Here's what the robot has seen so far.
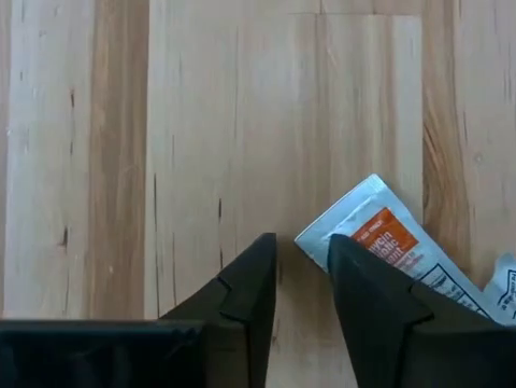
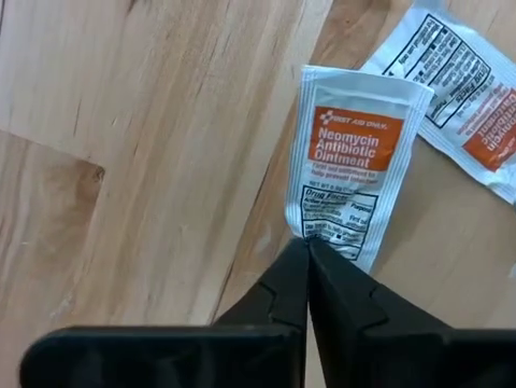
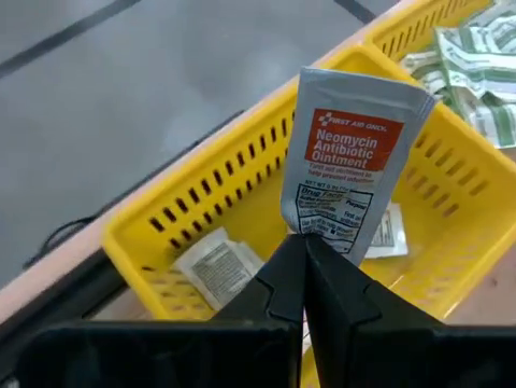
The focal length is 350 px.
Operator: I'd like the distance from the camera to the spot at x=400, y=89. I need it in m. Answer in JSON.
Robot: {"result_m": 0.083}
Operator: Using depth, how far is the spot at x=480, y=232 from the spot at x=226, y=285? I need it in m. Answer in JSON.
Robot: {"result_m": 0.121}
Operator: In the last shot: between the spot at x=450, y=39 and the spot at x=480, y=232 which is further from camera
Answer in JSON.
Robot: {"result": "spot at x=450, y=39"}
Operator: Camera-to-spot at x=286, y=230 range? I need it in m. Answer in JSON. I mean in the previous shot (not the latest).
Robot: {"result_m": 0.084}
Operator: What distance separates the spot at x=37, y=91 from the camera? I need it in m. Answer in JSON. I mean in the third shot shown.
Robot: {"result_m": 1.314}
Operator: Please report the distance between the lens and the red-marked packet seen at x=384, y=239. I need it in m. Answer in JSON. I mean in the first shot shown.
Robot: {"result_m": 0.101}
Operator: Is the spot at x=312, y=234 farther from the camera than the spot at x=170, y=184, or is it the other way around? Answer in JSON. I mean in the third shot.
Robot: {"result": "spot at x=170, y=184"}
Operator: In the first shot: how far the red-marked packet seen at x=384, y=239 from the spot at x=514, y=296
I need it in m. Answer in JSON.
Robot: {"result_m": 0.043}
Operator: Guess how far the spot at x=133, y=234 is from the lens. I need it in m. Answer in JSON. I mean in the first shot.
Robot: {"result_m": 0.116}
